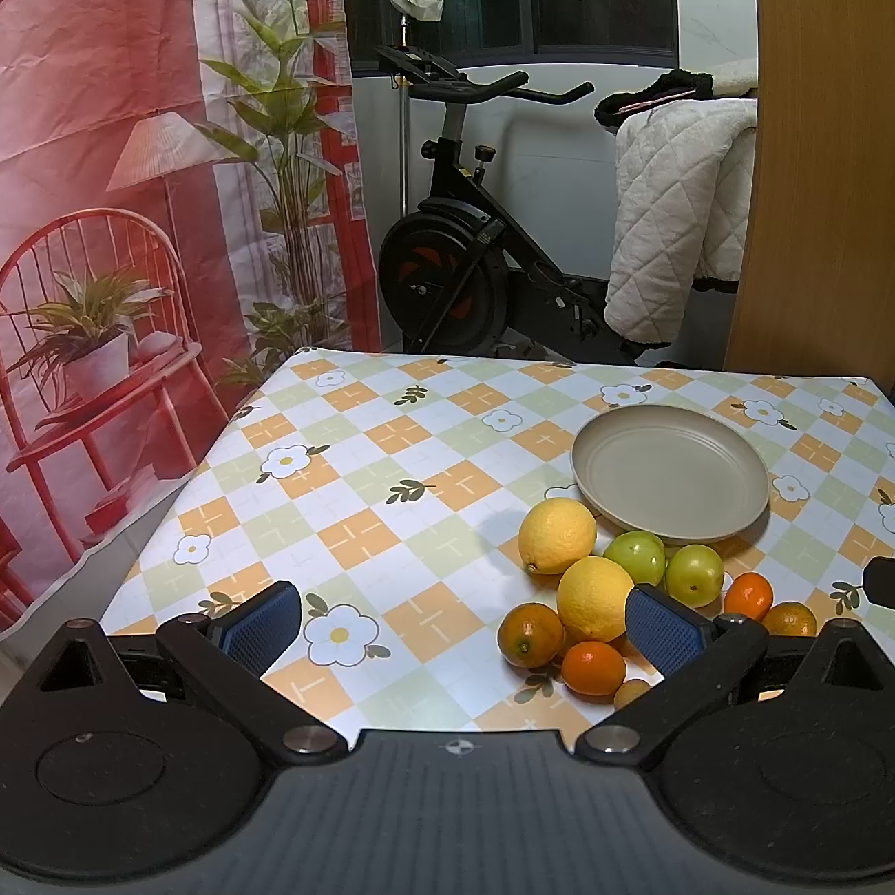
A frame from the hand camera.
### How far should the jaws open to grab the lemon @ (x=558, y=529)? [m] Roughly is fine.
A gripper closing on the lemon @ (x=558, y=529) needs an opening of about 0.06 m.

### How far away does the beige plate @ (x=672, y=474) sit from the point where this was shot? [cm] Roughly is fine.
The distance from the camera to the beige plate @ (x=672, y=474) is 47 cm.

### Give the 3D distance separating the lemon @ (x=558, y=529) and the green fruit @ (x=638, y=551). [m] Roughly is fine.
In the real scene, the lemon @ (x=558, y=529) and the green fruit @ (x=638, y=551) are separated by 0.06 m, point to point.

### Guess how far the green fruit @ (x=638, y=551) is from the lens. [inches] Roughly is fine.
The z-distance from the camera to the green fruit @ (x=638, y=551) is 14 in.

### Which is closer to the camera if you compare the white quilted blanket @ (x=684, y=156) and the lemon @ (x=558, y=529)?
Measured from the camera, the closer of the white quilted blanket @ (x=684, y=156) and the lemon @ (x=558, y=529) is the lemon.

